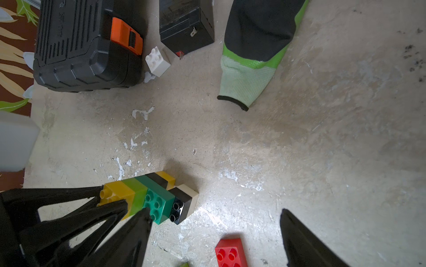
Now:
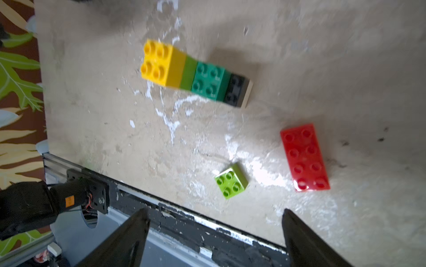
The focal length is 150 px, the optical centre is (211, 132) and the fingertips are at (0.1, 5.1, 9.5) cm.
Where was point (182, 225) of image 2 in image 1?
out of view
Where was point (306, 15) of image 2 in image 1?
[233, 153]
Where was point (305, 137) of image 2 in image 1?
[231, 259]
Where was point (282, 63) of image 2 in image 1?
[219, 184]
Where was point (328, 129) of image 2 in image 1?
[252, 246]
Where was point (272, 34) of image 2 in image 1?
[212, 160]
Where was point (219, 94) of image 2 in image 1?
[162, 218]
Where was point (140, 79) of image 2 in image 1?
[114, 167]
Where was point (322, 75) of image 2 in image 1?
[246, 202]
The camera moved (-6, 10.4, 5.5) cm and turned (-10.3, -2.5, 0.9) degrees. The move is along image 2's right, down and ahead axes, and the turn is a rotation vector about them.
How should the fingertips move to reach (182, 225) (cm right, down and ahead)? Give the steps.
Same point in image 1: out of view, so can't triangulate
Estimated depth ~ 26.8 cm
Right of the camera ~ -5.3 cm
Down from the camera ~ 15.4 cm
Offset = (right, down, depth) - fingertips = (-5.3, 15.4, 26.8) - (0.1, 5.1, 9.5) = (-5.4, 10.3, 17.3) cm
Between the fingers? no
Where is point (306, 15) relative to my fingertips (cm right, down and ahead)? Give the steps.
Same point in image 1: (233, 153)
Lens distortion: small, but non-square pixels can throw off triangulation
Estimated depth ~ 15.8 cm
Right of the camera ~ 10.0 cm
Down from the camera ~ -11.6 cm
Offset = (right, down, depth) - fingertips = (10.0, -11.6, 15.8) - (0.1, 5.1, 9.5) = (9.9, -16.7, 6.3) cm
Between the fingers? no
